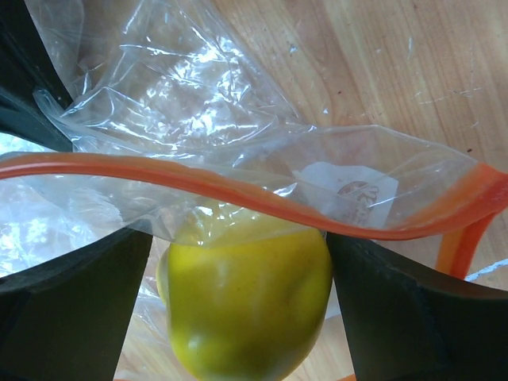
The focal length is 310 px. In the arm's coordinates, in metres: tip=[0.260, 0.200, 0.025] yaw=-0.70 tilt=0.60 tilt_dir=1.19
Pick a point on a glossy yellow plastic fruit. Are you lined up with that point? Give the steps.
Glossy yellow plastic fruit: at (248, 301)
Going straight down, the gripper lands at: (238, 229)
Error right in the picture ≈ 0.014 m
Error up in the picture ≈ -0.008 m
Picture right, in the arm's axes = (cos(yaw), sin(yaw)) = (cos(-0.70), sin(-0.70)) = (0.765, -0.644)
Picture up, in the arm's axes = (-sin(yaw), cos(yaw)) = (0.644, 0.765)
Move = error right × picture right + error up × picture up = 0.014 × (0.765, -0.644) + (-0.008) × (0.644, 0.765) = (0.006, -0.015) m
Goal = tip + move = (0.260, 0.200) + (0.006, -0.015) = (0.266, 0.185) m
Distance to move = √(0.006² + (-0.015)²) = 0.016 m
Lined up (within 0.02 m)? 0.016 < 0.02, so yes
